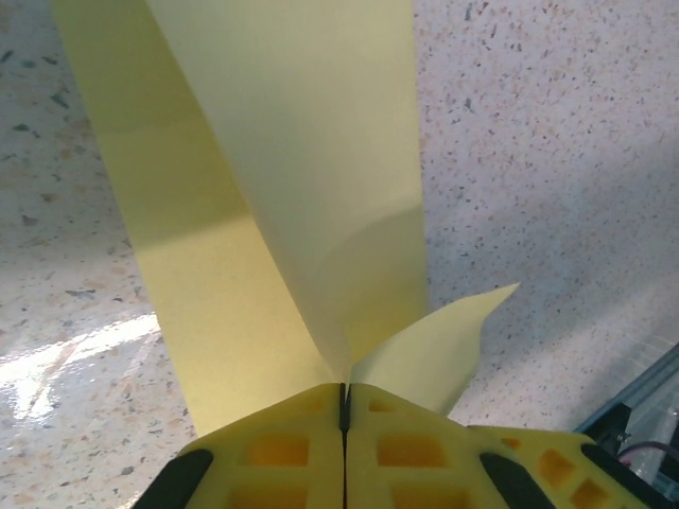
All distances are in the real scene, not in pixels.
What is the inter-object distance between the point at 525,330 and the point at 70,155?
0.25 m

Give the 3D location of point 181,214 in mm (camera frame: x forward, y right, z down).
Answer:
(118, -45, -11)

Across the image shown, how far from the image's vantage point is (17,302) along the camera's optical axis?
0.338 feet

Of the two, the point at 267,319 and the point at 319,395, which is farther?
the point at 267,319

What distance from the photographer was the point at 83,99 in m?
0.10

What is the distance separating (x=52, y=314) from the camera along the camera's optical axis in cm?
10.8

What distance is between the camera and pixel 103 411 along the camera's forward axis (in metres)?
0.12

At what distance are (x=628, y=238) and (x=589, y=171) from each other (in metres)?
0.10

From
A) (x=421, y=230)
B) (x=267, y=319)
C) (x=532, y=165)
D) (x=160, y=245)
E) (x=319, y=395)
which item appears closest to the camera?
(x=319, y=395)

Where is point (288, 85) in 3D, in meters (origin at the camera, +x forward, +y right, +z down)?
(0.123, -0.015, -0.050)

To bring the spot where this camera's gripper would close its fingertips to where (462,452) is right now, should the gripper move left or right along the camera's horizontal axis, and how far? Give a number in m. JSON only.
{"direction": "right", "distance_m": 0.017}

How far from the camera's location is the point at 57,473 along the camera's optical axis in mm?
123

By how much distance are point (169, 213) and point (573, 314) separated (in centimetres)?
27.4

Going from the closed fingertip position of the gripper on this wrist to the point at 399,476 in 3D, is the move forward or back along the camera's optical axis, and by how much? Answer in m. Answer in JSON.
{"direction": "back", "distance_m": 0.037}

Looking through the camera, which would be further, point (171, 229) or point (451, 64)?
point (451, 64)

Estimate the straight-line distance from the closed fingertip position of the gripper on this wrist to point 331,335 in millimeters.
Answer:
74

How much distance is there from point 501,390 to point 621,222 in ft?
0.46

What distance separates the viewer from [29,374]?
0.11m

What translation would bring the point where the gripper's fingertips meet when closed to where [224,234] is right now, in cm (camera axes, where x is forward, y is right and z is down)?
(3.4, -3.7, -4.0)

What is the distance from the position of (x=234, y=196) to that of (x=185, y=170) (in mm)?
17

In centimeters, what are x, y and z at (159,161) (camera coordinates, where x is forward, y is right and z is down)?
(11.0, -4.8, -2.5)

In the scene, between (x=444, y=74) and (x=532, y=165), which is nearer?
(x=444, y=74)

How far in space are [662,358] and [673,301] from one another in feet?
0.28

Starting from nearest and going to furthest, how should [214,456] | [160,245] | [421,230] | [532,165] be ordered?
1. [214,456]
2. [160,245]
3. [421,230]
4. [532,165]

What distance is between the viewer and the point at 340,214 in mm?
150

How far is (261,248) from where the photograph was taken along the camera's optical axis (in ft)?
0.44

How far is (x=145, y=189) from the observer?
0.11 meters
